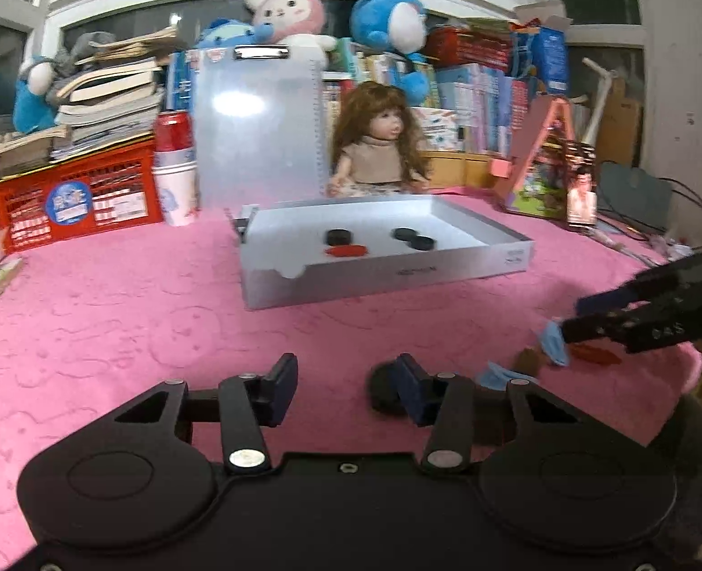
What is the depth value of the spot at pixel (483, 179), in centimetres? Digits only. 72.2
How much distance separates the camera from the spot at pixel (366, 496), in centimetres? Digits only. 5.1
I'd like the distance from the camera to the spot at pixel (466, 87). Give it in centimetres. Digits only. 64.1
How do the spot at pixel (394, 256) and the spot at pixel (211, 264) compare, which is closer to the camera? spot at pixel (394, 256)
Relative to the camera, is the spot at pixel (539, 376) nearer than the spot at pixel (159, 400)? No.
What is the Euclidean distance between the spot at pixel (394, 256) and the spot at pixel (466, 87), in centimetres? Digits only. 60.5
